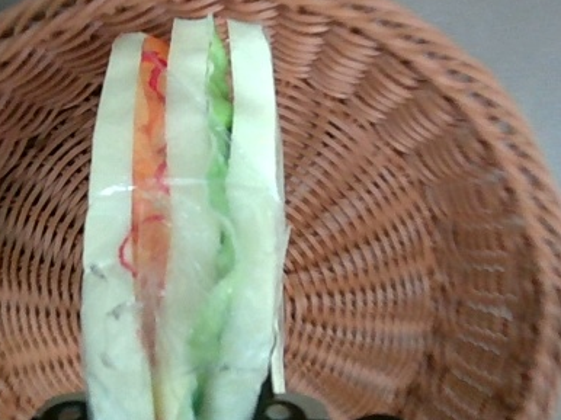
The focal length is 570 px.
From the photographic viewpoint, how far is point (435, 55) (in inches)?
8.07

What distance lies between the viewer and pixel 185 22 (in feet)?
0.521

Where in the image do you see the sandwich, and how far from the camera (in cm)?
(186, 266), 11.9 cm

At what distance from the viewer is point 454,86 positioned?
0.207 m

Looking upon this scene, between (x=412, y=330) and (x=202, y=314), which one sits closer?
(x=202, y=314)

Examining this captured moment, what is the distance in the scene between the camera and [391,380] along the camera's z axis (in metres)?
0.284

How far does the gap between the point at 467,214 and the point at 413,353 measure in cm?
7.7

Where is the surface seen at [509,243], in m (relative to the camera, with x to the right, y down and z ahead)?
(0.092, 0.013, 0.235)

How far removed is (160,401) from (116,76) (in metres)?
0.082

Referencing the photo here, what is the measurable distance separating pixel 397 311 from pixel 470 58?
124 millimetres

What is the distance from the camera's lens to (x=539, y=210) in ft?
0.732

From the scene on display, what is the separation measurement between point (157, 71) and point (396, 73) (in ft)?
0.344

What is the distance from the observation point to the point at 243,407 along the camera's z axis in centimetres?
11.2

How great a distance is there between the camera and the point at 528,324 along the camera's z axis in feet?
0.788

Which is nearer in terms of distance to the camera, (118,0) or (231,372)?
(231,372)

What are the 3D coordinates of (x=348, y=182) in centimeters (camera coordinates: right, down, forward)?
(3.0, -1.2, 25.4)

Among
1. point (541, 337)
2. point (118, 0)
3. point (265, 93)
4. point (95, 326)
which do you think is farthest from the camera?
point (541, 337)

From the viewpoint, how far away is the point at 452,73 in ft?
0.678
